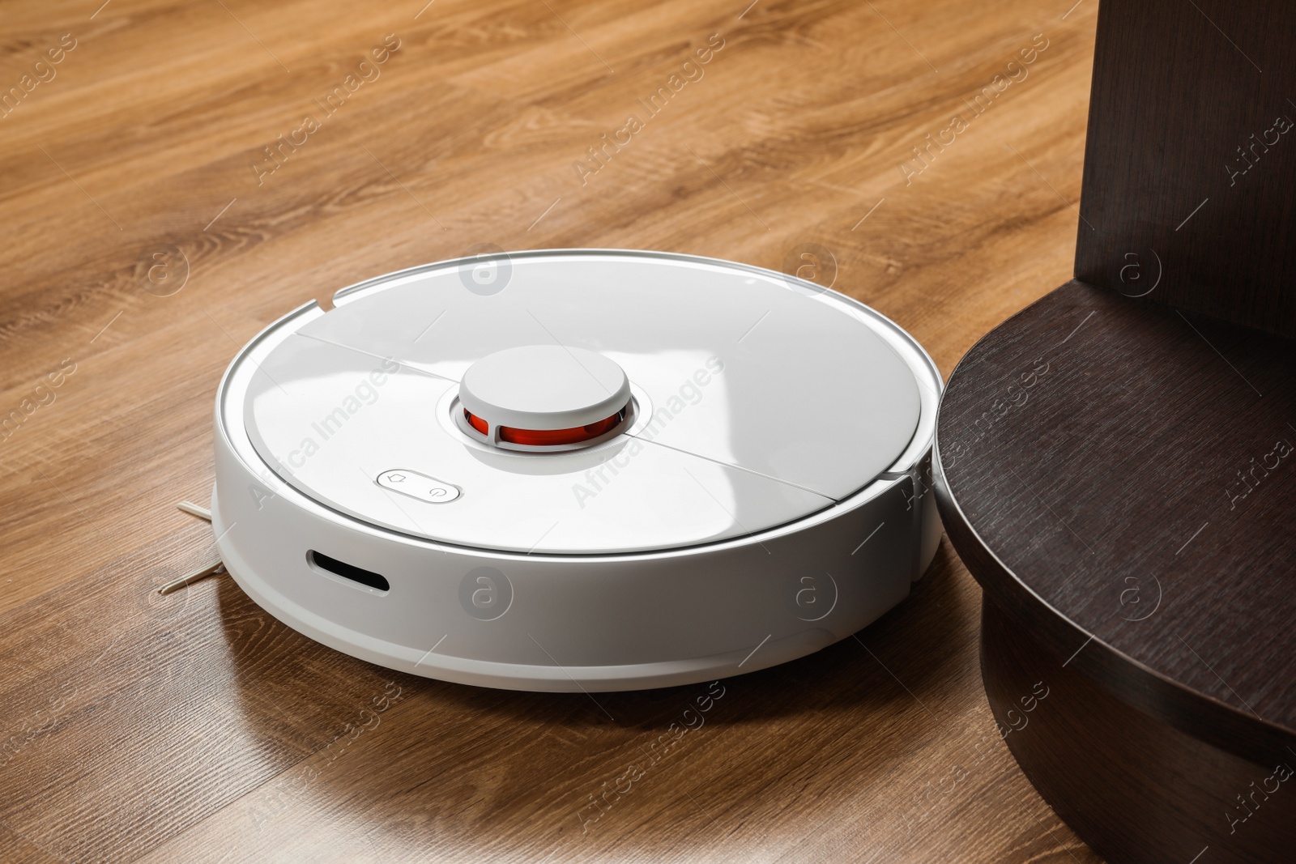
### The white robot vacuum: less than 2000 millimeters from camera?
Yes

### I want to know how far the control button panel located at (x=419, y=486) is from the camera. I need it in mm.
Estimated at 914 millimeters.

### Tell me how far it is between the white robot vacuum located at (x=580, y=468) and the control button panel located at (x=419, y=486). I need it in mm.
My estimate is 77 millimeters.

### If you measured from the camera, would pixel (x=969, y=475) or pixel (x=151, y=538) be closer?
Pixel (x=969, y=475) is nearer the lens.

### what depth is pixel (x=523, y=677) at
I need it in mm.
Its depth is about 890 millimeters.

